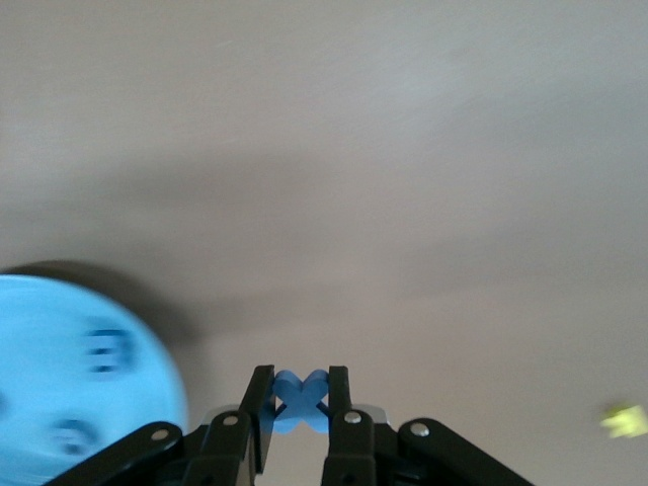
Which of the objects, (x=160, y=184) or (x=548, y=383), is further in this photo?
(x=548, y=383)

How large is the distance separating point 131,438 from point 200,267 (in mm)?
171

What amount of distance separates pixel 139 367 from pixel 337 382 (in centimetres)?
19.8

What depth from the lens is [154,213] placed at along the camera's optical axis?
0.848 feet

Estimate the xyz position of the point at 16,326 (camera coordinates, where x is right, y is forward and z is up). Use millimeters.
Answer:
(-211, 265, -56)

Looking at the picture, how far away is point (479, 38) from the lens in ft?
0.811

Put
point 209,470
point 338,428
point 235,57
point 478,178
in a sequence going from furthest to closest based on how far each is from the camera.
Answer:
point 478,178 > point 235,57 > point 338,428 > point 209,470

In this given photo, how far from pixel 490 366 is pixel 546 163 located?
0.529 ft

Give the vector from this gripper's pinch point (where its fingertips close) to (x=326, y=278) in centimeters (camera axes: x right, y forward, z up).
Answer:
(1.1, 11.8, 3.5)

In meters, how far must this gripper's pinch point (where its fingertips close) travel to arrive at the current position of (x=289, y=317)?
0.124

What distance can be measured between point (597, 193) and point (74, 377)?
40.0 cm

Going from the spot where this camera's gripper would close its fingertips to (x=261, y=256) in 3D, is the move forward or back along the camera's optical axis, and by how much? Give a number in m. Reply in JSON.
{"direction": "forward", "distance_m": 0.109}

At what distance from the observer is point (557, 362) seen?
318 millimetres

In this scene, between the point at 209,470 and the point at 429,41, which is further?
the point at 429,41

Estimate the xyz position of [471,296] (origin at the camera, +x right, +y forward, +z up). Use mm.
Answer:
(109, 295, -39)

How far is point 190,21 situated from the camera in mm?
231

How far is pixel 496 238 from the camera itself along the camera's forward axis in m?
0.285

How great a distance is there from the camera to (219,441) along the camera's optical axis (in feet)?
0.346

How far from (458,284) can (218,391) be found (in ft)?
0.652

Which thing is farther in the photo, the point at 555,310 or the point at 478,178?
the point at 555,310

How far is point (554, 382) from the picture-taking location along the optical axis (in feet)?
1.061

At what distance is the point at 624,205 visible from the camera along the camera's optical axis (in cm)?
28.6

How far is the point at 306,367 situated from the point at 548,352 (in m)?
0.196

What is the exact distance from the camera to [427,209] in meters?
0.274

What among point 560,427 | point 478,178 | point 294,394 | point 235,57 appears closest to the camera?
point 294,394

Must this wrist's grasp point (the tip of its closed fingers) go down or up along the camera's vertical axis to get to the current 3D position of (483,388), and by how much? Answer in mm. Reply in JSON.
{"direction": "down", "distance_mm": 58}

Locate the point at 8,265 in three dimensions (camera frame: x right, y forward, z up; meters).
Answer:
(-0.212, 0.260, -0.014)
